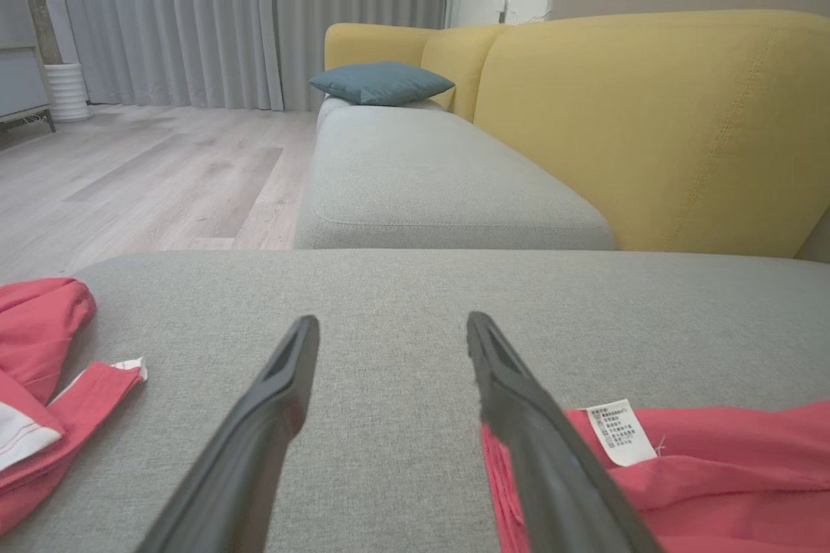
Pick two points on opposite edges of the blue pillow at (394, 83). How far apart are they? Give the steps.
Physical size ≈ 65.0 cm
Opposite edges: (310, 83), (453, 83)
Size in the image = 453 - 310 = 143 px
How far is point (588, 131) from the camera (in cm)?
79.6
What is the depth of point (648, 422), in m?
0.200
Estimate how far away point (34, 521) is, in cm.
17.3
